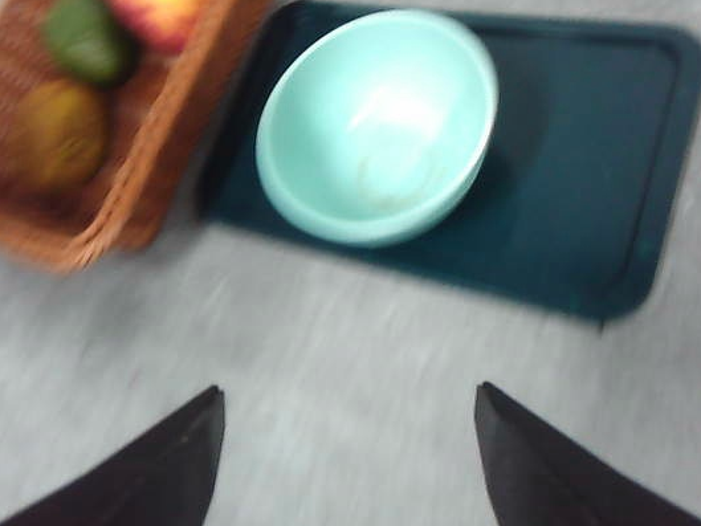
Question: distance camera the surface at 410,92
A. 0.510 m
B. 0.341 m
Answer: B

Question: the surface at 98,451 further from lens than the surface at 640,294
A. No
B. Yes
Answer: B

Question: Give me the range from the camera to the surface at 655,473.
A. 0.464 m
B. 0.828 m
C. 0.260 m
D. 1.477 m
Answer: C

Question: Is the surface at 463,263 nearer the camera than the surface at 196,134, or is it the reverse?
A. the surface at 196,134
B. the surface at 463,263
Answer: B

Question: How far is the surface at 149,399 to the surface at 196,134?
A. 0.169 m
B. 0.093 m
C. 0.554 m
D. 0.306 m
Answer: A

